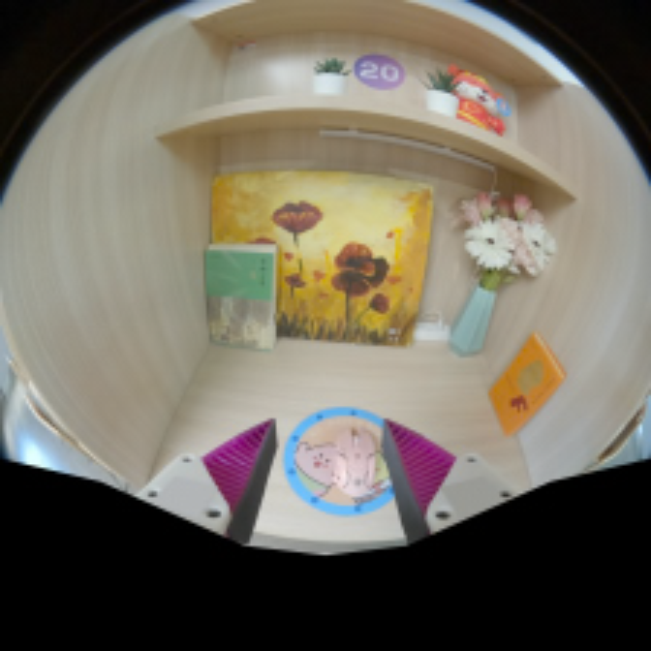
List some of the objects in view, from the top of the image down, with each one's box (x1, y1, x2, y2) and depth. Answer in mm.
1. yellow flower painting: [212, 171, 433, 346], 529 mm
2. flower bouquet: [450, 192, 555, 355], 388 mm
3. green book: [206, 244, 276, 349], 530 mm
4. teal vase: [450, 285, 497, 357], 542 mm
5. white power strip: [413, 323, 450, 340], 660 mm
6. orange book: [488, 334, 567, 436], 370 mm
7. round blue coaster: [282, 407, 395, 517], 358 mm

